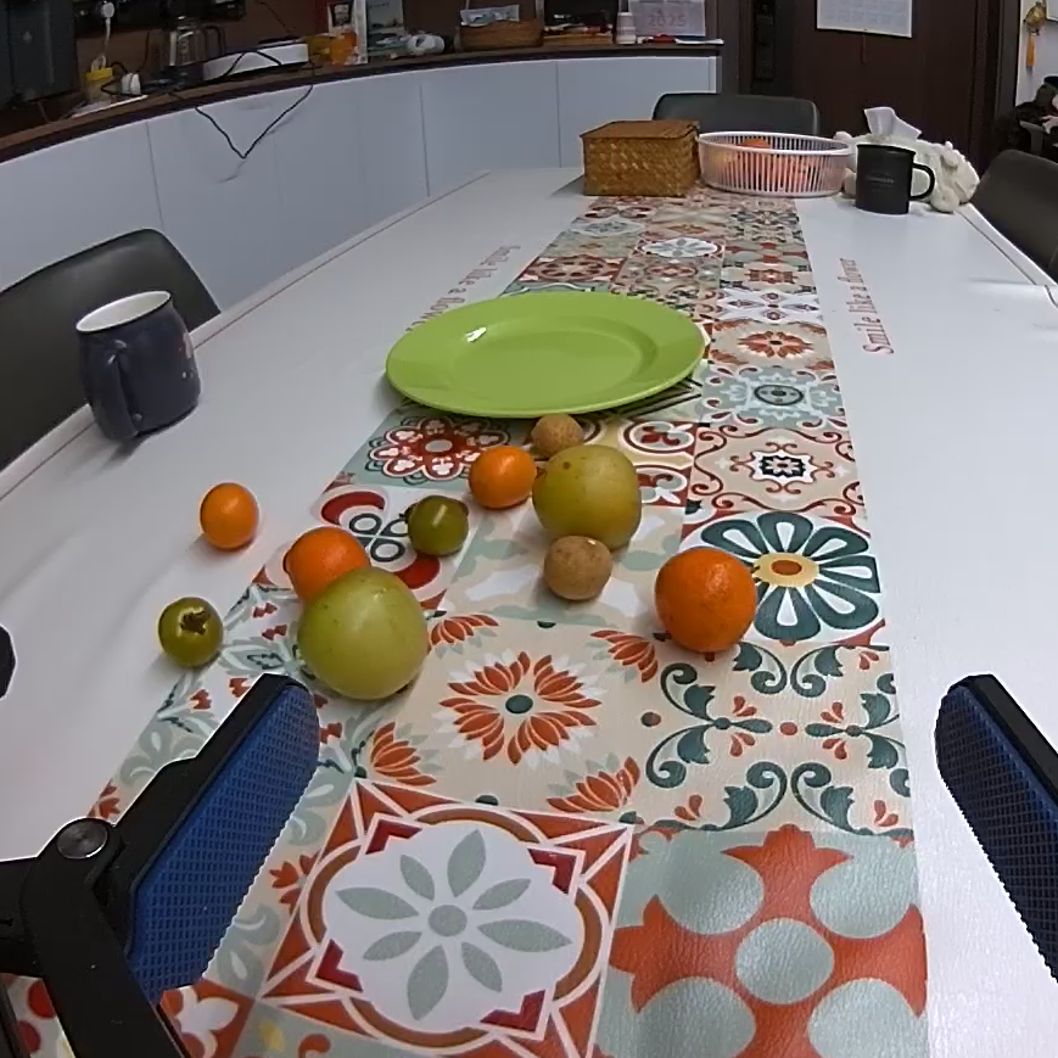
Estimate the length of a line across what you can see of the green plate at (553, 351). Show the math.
Actual size ≈ 21.9 cm
Edge pixels: (385, 368), (703, 338)
Size in the image = √((703 − 385)² + (368 − 338)²) = 319 px
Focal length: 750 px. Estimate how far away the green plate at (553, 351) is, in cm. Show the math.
Depth = focal length × actual size ÷ size in the image = 750 × 21.9 ÷ 319 = 51.5 cm
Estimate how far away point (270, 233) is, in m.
1.426
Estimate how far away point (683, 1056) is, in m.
0.152
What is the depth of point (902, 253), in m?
0.814
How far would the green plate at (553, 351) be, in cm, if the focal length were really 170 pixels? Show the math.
Depth = focal length × actual size ÷ size in the image = 170 × 21.9 ÷ 319 = 11.7 cm
